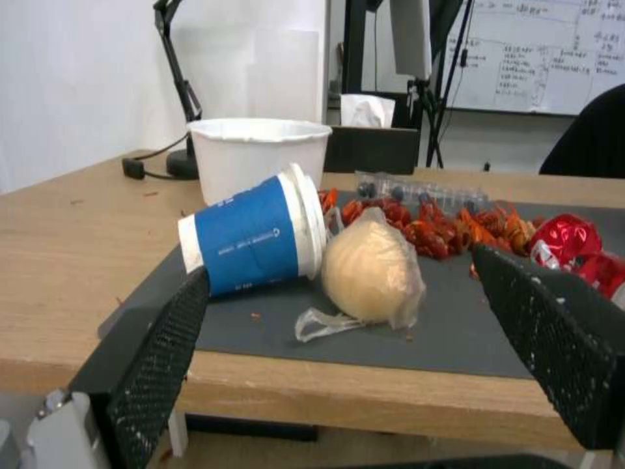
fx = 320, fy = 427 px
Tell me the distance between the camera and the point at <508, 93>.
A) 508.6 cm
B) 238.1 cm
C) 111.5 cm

B

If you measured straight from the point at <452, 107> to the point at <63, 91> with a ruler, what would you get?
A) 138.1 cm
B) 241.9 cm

B

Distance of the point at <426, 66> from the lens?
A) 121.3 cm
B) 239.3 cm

A

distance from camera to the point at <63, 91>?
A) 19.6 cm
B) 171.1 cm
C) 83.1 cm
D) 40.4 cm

C

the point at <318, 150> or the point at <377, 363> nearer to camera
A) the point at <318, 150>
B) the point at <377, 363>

B

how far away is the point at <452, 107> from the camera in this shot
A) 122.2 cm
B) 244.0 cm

B

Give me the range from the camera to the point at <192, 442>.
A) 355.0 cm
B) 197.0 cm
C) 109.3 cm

C

